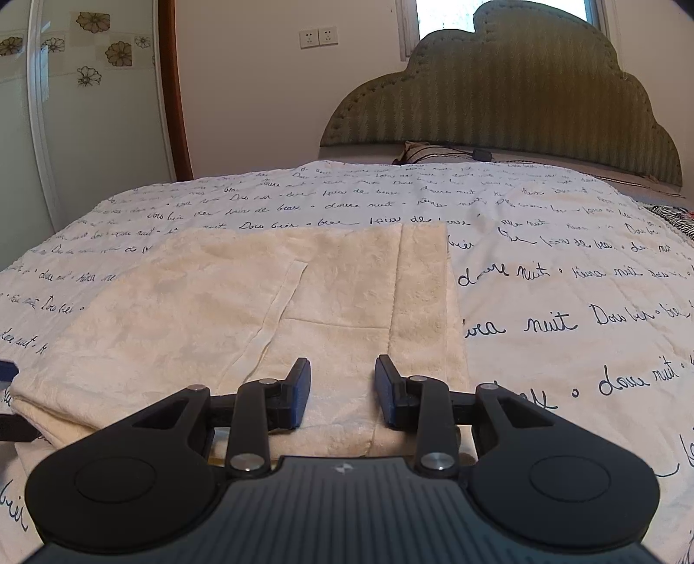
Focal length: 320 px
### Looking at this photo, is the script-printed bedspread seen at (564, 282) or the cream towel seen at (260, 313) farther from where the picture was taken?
the script-printed bedspread

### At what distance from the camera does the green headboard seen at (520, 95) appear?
roughly 1.131 meters

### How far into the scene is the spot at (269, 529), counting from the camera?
roughly 0.040 meters

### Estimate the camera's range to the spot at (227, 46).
roughly 1.183 meters

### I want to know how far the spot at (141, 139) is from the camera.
roughly 1.192 meters

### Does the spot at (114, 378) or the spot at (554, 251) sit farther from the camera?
the spot at (554, 251)

